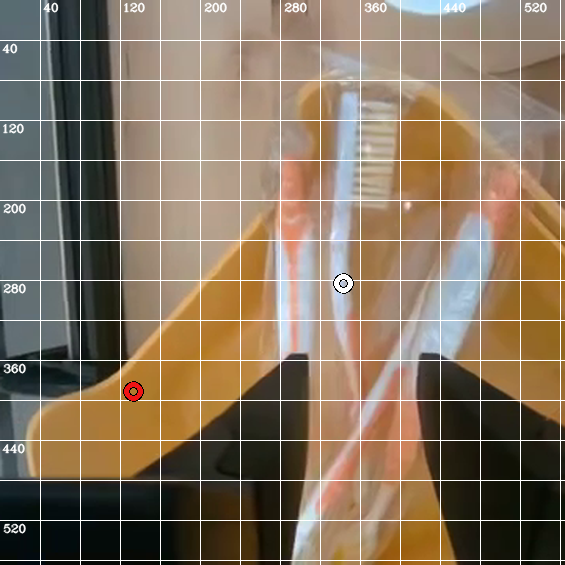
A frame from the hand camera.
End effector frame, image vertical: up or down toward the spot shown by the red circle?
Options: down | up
down

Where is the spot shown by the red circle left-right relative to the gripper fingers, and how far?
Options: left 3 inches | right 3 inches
left 3 inches

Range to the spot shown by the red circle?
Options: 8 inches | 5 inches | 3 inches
8 inches

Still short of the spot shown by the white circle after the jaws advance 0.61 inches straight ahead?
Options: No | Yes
Yes

